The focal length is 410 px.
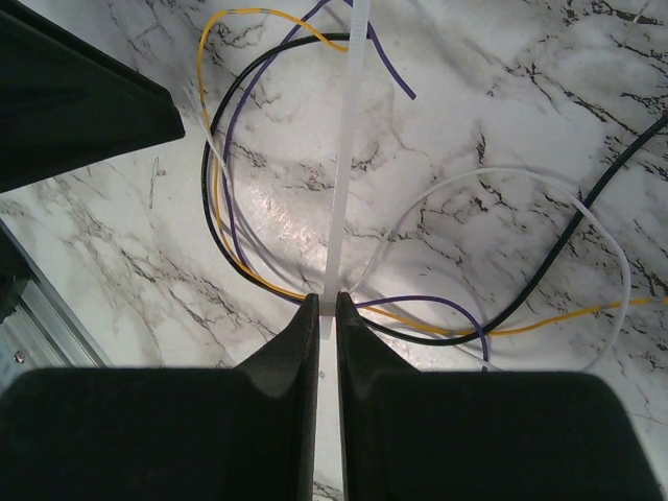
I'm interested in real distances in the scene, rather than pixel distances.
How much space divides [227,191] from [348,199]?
0.210ft

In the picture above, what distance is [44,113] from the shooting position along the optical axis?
0.458 feet

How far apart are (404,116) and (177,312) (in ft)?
0.535

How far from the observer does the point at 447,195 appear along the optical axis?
162mm

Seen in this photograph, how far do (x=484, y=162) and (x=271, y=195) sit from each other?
3.75 inches

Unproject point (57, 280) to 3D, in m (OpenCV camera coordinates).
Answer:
(-0.187, 0.018, 0.272)

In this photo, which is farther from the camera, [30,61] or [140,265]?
[140,265]

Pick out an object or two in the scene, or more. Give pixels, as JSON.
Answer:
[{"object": "white zip tie", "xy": [344, 157]}]

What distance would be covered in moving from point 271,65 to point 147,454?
0.180 meters

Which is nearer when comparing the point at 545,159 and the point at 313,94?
the point at 545,159

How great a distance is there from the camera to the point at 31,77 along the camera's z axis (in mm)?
134

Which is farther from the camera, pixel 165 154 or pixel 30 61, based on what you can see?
pixel 165 154

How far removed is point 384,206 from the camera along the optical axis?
6.82 inches

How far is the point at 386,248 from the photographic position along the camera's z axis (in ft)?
0.579

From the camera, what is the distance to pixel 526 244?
154 millimetres

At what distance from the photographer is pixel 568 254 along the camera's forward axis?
15.0cm

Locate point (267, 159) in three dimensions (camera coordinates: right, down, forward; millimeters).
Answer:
(-32, -43, 191)

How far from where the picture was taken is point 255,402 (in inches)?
1.43
